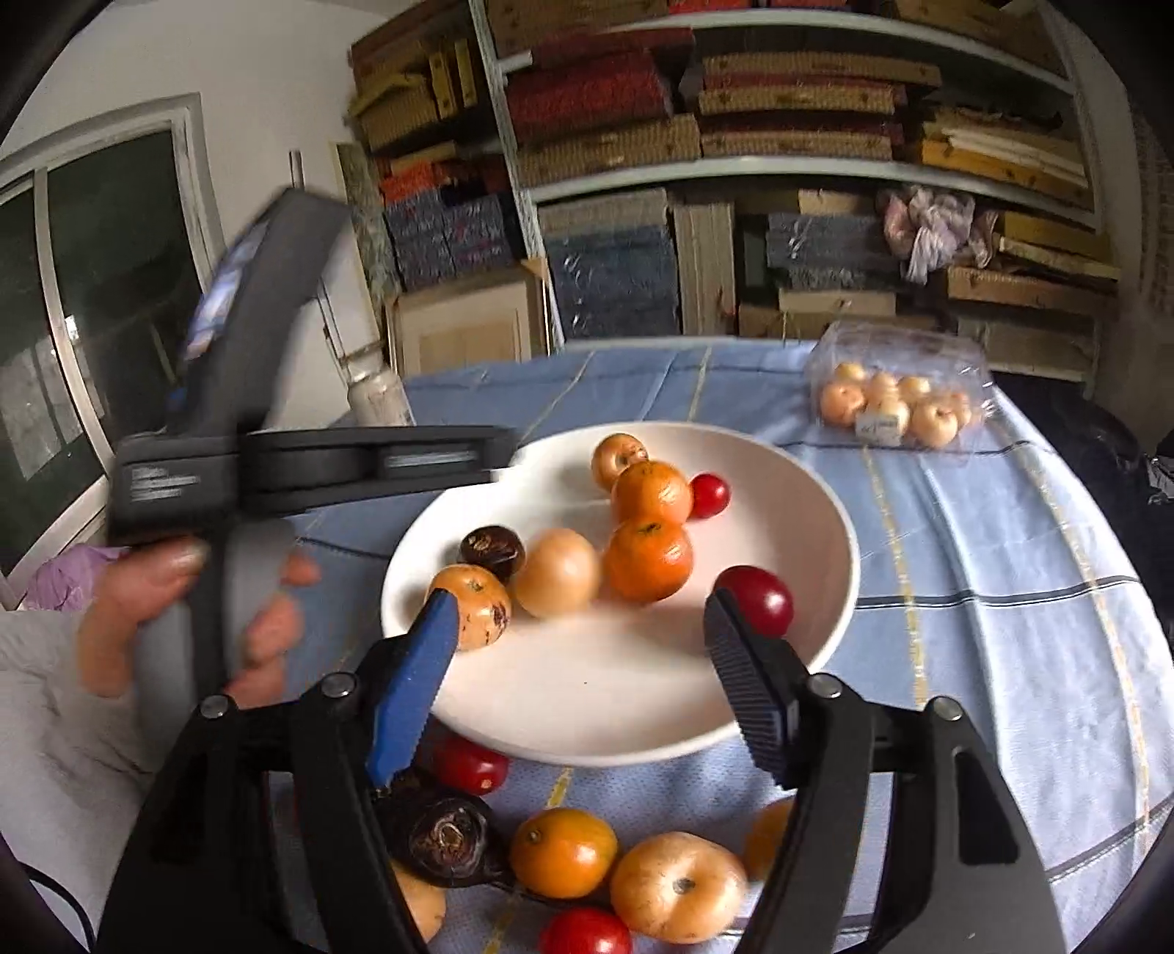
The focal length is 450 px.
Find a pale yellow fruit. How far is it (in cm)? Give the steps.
Pixel: (555, 572)
Edge pixels: (537, 619), (582, 536)
Size in the image = √((582 − 537)² + (619 − 536)²) = 94 px
True size ≈ 4.9 cm
Depth = focal length × true size / size in the image = 450 × 4.9 / 94 = 23.5 cm
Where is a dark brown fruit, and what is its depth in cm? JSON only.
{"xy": [493, 550], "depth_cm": 25.5}
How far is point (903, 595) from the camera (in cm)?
19.7
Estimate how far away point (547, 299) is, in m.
1.29
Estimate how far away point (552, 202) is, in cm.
118.5
